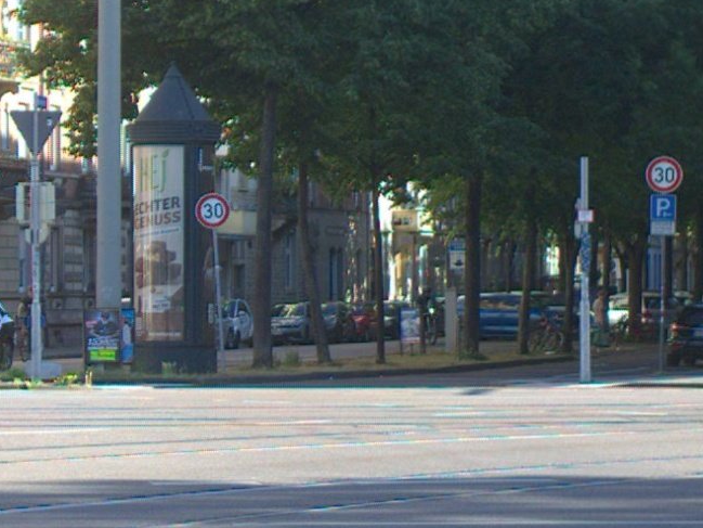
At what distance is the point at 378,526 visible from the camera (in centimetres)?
1994

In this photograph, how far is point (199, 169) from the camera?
6505 centimetres

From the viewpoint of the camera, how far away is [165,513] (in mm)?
21064

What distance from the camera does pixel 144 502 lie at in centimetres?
2229

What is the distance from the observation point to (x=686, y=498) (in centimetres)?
2252

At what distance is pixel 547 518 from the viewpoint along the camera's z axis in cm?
2080

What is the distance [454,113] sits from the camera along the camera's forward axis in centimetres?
7829

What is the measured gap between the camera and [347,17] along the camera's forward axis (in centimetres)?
7195
